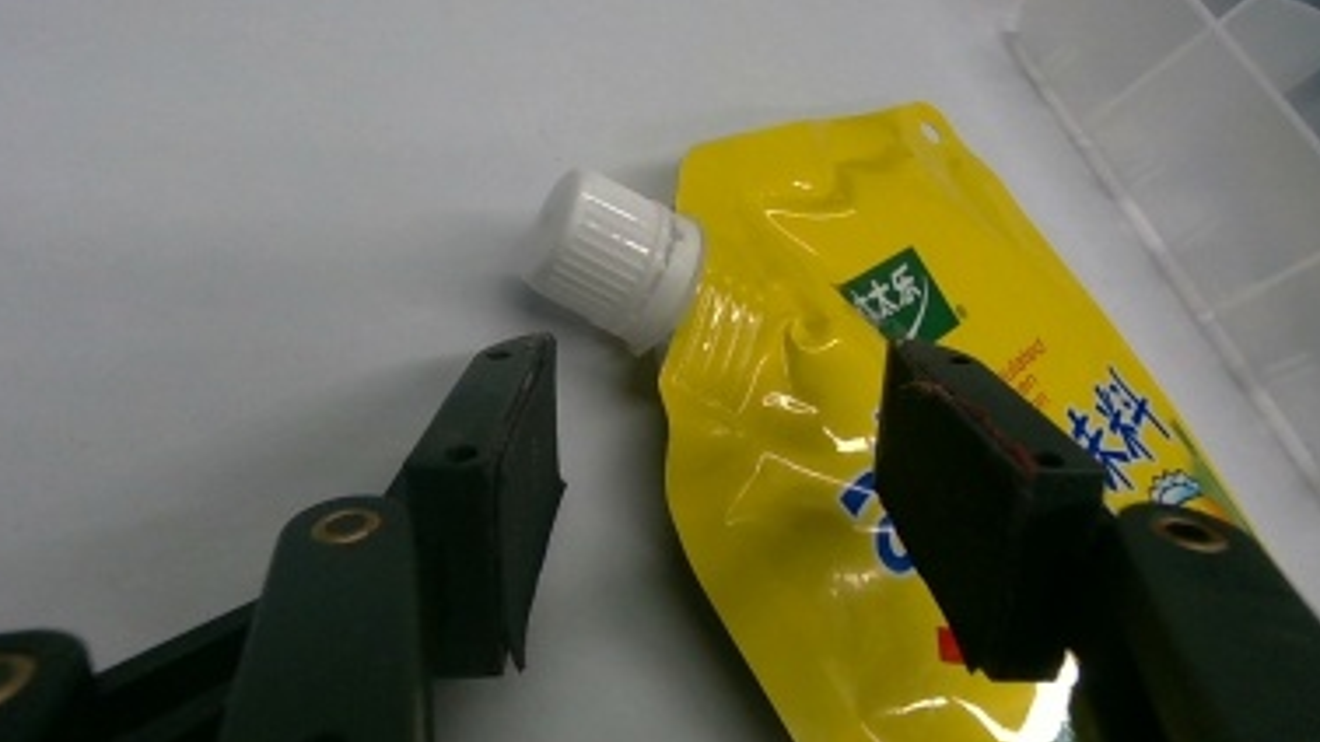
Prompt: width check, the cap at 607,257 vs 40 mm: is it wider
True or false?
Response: False

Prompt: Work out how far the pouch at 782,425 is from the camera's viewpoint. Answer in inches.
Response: Roughly 4.1 in

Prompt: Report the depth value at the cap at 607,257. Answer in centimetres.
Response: Roughly 11.6 cm

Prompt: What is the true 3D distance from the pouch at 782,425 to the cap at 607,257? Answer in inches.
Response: Roughly 1.4 in

